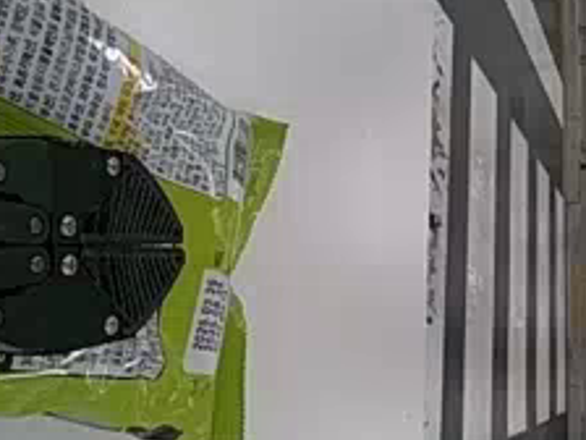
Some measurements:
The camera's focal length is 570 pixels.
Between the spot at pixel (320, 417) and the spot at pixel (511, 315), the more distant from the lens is the spot at pixel (511, 315).
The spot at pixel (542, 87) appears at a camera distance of 508cm.
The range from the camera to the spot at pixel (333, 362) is 39cm.
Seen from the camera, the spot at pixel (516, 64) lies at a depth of 422cm.
